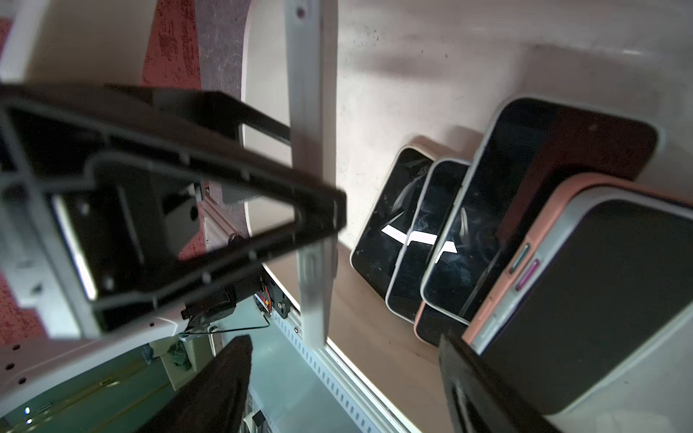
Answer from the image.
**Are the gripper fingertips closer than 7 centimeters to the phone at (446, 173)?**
Nope.

